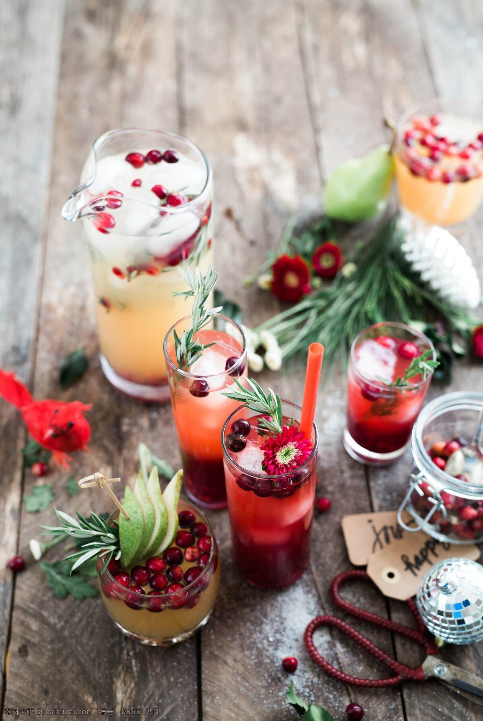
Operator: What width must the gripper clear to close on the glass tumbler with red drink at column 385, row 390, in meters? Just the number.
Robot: 0.064
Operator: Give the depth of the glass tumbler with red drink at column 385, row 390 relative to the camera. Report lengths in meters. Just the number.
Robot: 0.861
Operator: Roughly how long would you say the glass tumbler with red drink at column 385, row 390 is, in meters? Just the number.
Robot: 0.118
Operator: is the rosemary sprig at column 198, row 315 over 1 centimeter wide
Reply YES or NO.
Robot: YES
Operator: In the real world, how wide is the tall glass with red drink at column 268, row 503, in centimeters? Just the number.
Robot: 6.4
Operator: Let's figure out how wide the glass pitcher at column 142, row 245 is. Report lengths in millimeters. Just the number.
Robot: 122
